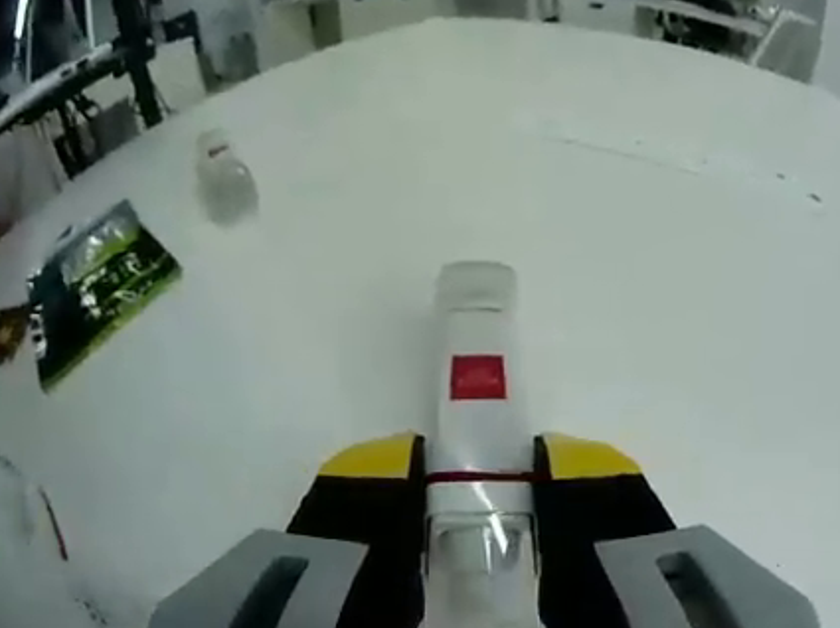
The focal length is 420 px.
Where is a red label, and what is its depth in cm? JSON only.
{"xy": [477, 378], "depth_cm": 11.6}
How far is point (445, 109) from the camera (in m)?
0.365
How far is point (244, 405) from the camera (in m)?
0.135
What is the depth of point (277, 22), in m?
2.771
